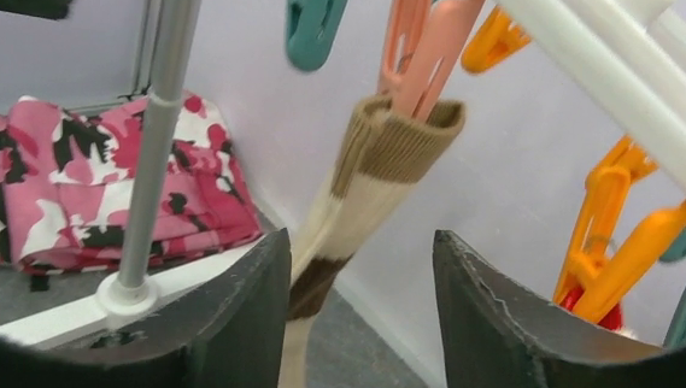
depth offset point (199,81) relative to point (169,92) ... 42.3 cm.
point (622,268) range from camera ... 16.2 cm.
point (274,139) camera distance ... 72.0 cm.
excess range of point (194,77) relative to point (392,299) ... 16.6 cm.
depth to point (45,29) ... 72.6 cm.
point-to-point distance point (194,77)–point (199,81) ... 1.1 cm.
